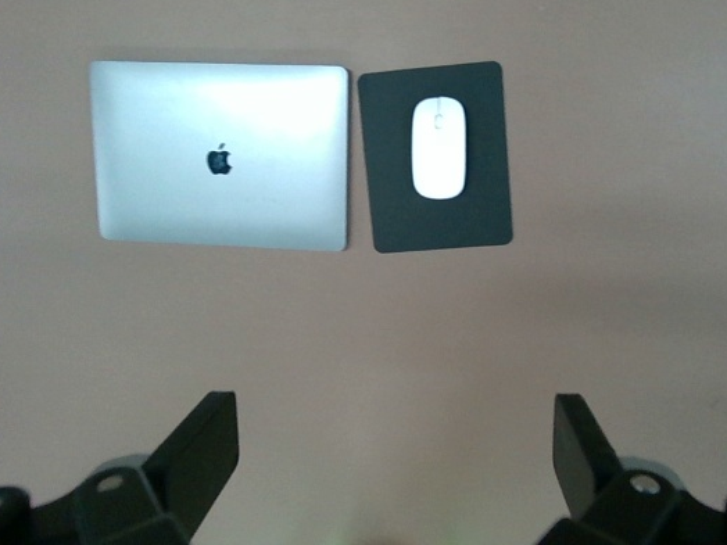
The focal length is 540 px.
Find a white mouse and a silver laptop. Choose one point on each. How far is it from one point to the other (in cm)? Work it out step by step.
White mouse: pixel (439, 115), depth ≈ 59.7 cm
Silver laptop: pixel (217, 153), depth ≈ 62.8 cm
Offset across the image ≈ 26.2 cm
Depth offset = 62.8 − 59.7 = 3.1 cm
Total distance = √(offset across the image² + depth offset²) = √(26.2² + 3.1²) = 26.4 cm
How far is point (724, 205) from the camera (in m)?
0.61
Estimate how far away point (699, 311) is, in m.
0.63
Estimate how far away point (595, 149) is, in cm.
60.8
